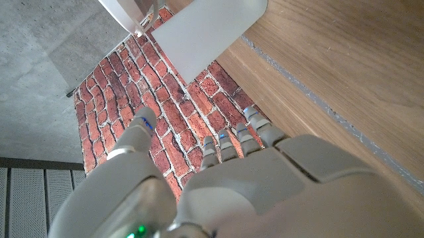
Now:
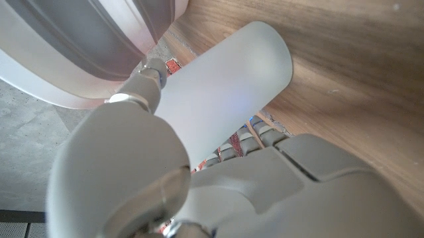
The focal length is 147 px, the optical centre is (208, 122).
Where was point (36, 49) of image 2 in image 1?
out of view
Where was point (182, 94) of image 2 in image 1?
[206, 13]
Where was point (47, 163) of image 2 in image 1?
[51, 115]
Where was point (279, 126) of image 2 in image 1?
[259, 52]
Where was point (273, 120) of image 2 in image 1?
[256, 48]
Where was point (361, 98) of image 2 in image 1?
[293, 15]
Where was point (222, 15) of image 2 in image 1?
out of view
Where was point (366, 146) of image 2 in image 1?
[297, 45]
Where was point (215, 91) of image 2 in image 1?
[223, 12]
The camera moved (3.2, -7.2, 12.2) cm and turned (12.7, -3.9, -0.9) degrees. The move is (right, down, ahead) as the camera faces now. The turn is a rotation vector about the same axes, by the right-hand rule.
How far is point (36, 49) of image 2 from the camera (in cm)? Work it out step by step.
Same point in image 1: out of view, so can't triangulate
Depth by eye ~ 12.1 cm
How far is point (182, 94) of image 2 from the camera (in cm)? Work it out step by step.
Same point in image 1: (206, 13)
Lens distortion: small, but non-square pixels can throw off triangulation
Depth by eye ~ 10.7 cm
